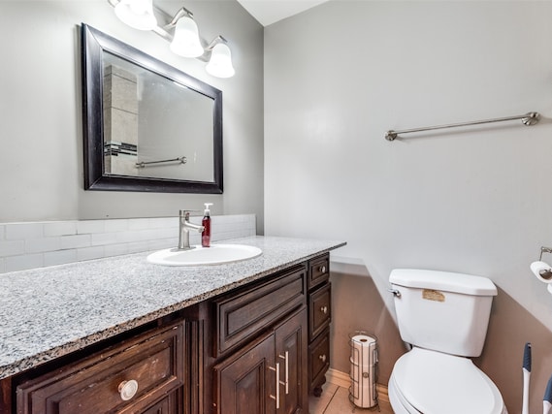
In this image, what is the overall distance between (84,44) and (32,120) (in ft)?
1.17

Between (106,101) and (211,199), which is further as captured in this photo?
(211,199)

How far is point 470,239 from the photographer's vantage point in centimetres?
142

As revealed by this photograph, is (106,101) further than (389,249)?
No

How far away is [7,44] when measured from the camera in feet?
2.77

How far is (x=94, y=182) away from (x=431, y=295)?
5.03 ft

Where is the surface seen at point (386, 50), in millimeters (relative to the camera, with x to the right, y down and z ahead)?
(632, -897, 1629)

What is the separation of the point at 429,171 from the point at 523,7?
81cm

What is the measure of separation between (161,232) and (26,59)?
785 mm

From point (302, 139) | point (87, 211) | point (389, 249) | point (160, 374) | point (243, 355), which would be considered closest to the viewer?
point (160, 374)

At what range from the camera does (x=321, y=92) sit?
182cm

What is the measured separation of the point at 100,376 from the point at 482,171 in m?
1.68

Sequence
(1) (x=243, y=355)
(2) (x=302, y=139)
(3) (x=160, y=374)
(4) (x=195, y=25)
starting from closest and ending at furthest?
(3) (x=160, y=374)
(1) (x=243, y=355)
(4) (x=195, y=25)
(2) (x=302, y=139)

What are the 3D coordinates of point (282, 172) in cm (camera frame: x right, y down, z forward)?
(5, -25, 197)

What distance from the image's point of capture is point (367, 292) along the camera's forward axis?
1674 mm

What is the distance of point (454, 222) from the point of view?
4.78 ft

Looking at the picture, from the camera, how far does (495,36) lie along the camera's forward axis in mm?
1376

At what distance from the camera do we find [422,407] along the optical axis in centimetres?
98

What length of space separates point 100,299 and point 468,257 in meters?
1.58

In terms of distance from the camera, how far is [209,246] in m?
1.36

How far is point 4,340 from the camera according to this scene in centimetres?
43

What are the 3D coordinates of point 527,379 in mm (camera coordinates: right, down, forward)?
(954, 658, 1104)

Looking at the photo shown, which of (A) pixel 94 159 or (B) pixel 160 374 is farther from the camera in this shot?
(A) pixel 94 159
